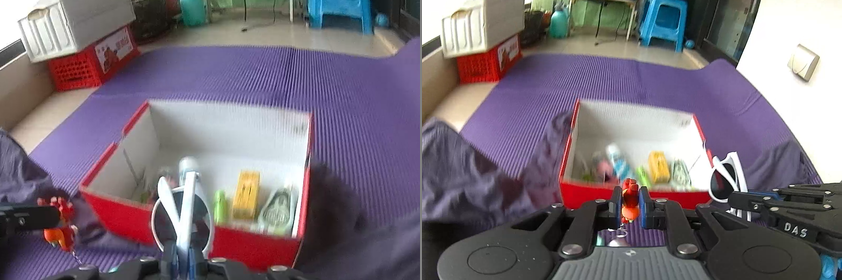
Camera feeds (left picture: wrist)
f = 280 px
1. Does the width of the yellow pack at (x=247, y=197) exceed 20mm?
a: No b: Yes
b
